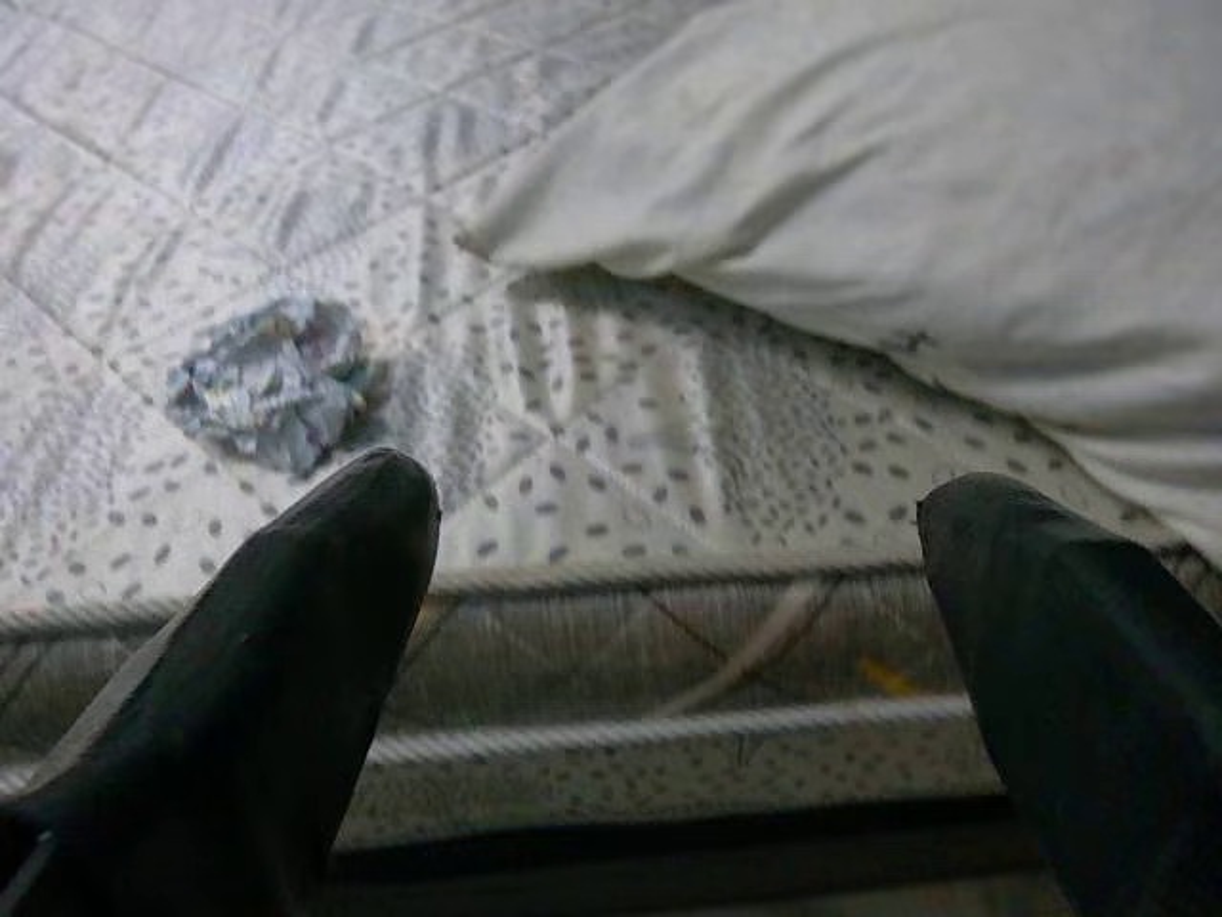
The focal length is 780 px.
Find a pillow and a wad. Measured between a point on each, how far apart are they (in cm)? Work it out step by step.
Pillow: pixel (860, 191), depth ≈ 29.4 cm
Wad: pixel (268, 381), depth ≈ 31.7 cm
Difference across the image ≈ 24.6 cm
Depth difference = 31.7 − 29.4 = 2.3 cm
Distance = √(difference across the image² + depth difference²) = √(24.6² + 2.3²) = 24.7 cm
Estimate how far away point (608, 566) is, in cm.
28.5
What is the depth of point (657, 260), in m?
0.329
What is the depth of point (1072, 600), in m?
0.071
